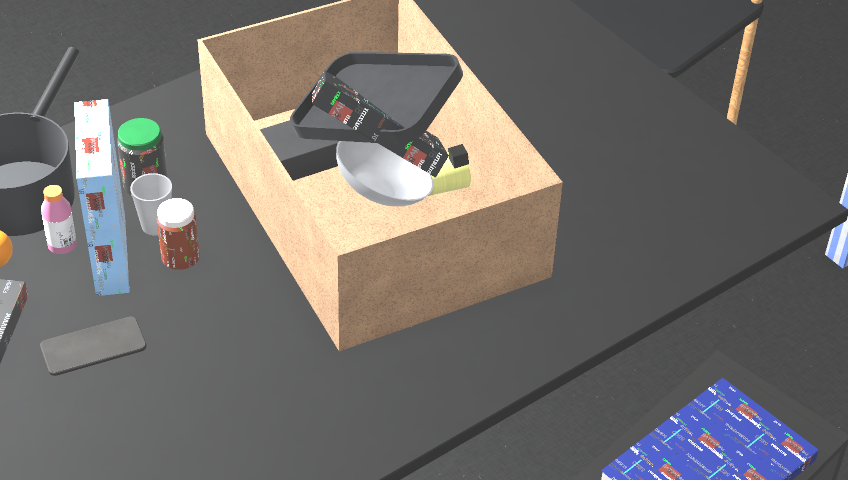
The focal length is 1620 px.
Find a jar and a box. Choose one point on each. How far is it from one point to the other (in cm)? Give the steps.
Jar: pixel (178, 234), depth ≈ 269.8 cm
Box: pixel (374, 122), depth ≈ 265.7 cm
Gap in the image plane ≈ 37.6 cm
Depth gap = 269.8 − 265.7 = 4.1 cm
Straight-line distance = √(gap in the image plane² + depth gap²) = √(37.6² + 4.1²) = 37.8 cm
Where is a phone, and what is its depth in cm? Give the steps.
Position in the image: (92, 345)
Opposite edges: (45, 359), (140, 332)
Size in pixels = √((140 − 45)² + (359 − 332)²) = 99 px
True size ≈ 15.7 cm
Depth = focal length × true size ÷ size in pixels = 1620 × 15.7 ÷ 99 = 256.9 cm
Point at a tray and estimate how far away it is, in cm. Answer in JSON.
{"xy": [389, 90], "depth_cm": 278.4}
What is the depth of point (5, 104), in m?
4.404
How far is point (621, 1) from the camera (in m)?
4.038
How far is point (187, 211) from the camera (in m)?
2.700
